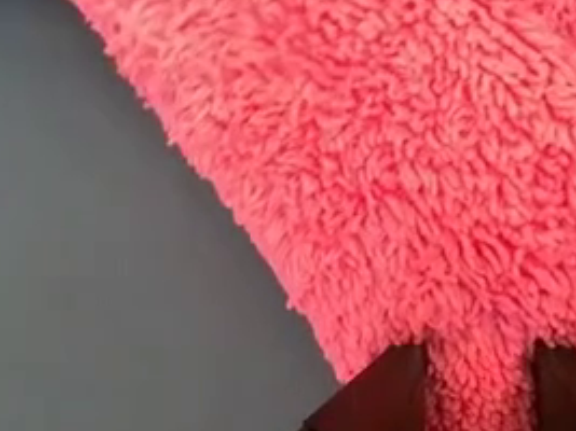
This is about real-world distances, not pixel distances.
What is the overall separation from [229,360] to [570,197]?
0.214 feet

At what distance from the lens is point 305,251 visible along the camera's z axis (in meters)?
0.111

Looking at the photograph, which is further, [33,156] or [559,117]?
[33,156]

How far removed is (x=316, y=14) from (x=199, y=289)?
0.053 metres

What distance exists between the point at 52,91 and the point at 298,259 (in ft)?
0.214

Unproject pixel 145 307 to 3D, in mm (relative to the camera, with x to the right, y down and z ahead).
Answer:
(-25, 17, 131)

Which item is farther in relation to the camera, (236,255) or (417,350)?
(236,255)

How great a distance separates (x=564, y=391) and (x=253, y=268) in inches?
2.52

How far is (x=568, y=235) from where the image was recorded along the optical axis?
9.7cm

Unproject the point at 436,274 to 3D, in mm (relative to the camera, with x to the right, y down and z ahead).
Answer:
(22, 9, 102)

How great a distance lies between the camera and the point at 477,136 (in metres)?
0.102

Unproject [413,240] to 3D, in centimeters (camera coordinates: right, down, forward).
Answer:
(1.9, 0.4, 10.4)

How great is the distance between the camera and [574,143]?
0.098m

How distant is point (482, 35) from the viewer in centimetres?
10.5

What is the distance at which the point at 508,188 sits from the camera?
10.0cm

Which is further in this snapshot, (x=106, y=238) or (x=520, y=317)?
(x=106, y=238)

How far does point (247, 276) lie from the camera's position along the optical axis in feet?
0.427

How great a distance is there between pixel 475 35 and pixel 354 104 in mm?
21

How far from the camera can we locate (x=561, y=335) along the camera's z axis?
0.097 m

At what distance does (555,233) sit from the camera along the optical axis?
9.8cm
